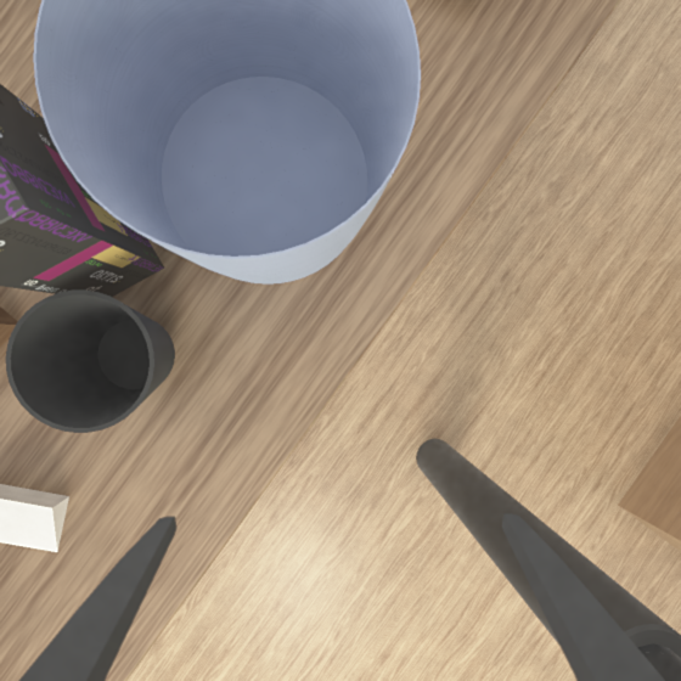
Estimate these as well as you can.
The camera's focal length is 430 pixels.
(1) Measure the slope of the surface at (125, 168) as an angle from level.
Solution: approx. 88°
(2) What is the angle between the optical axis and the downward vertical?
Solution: approx. 4°
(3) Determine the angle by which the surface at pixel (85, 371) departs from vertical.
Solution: approx. 9°
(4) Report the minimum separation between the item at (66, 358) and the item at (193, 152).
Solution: approx. 0.045 metres
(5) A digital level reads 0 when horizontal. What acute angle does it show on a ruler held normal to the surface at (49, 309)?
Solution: approx. 10°
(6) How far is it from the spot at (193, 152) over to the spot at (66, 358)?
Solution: approx. 0.189 metres
